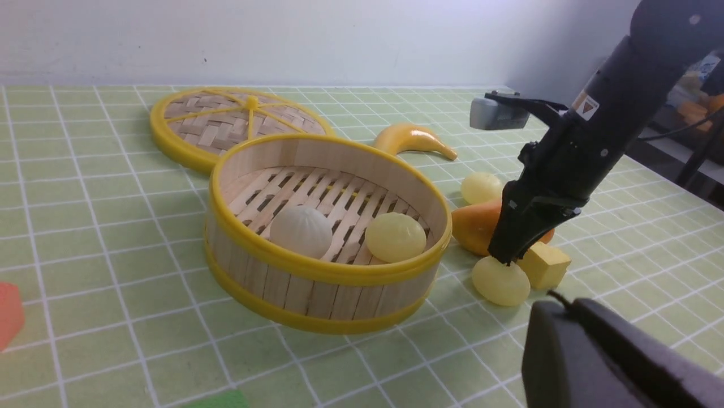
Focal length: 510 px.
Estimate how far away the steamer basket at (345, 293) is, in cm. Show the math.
Actual span ≈ 19.6 cm
Edge pixels: (207, 215), (442, 254)
Apparent span = √((442 - 207)² + (254 - 215)²) = 238 px
Distance = focal length · actual span / apparent span = 510 · 19.6 / 238 = 42.0 cm
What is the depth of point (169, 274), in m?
0.413
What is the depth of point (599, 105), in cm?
39.2
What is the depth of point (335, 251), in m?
0.437
